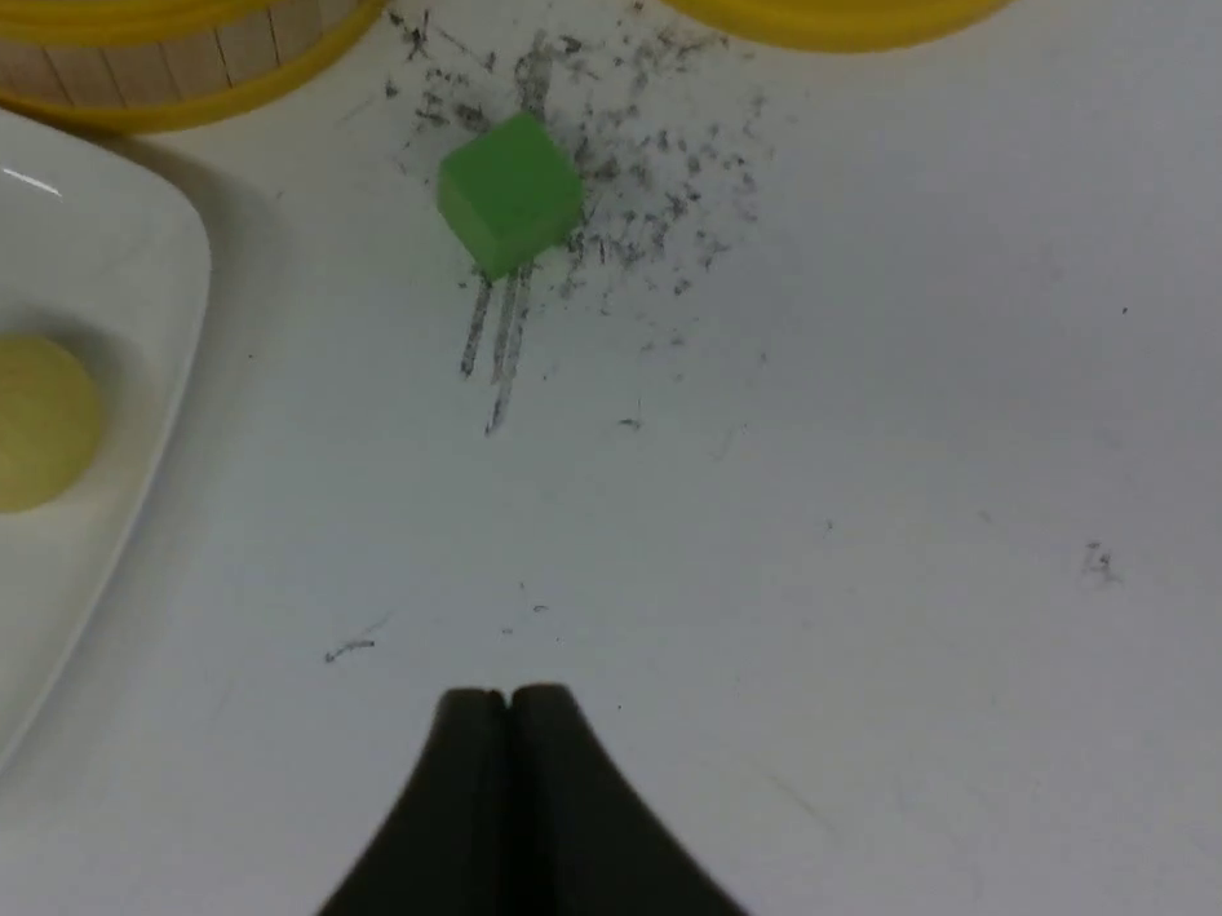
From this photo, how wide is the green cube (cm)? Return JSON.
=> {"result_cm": 5}
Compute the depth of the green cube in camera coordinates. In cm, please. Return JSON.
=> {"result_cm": 38}
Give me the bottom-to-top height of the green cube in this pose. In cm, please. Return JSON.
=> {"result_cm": 4}
